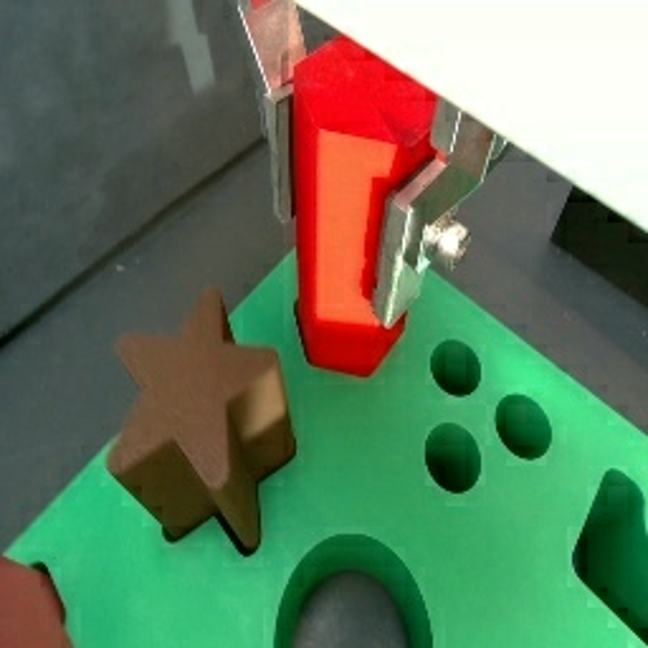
Give me the depth of the surface at (145, 145). Measure in meters. Answer in JSON.
=> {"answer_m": 0.288}
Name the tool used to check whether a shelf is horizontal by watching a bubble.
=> A spirit level
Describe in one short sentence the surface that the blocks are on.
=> They are on a green board with shaped holes cut into it, which rests on a grey surface.
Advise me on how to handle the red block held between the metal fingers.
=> Keep it upright and line its flat sides up with a matching hole before pushing it down.
The surface at (335, 494) is how far from the board located at (520, 545), in meters? Answer in JSON.
=> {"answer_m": 0.067}
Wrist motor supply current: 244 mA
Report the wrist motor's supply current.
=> 244 mA
Could you estimate how far the surface at (234, 396) is from the camera, in meters? Answer in JSON.
=> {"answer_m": 0.115}
How far away does the board located at (520, 545) sit from the point where this was shot, in meters? Answer in JSON.
=> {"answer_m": 0.140}
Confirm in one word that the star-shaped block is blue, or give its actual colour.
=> Brown
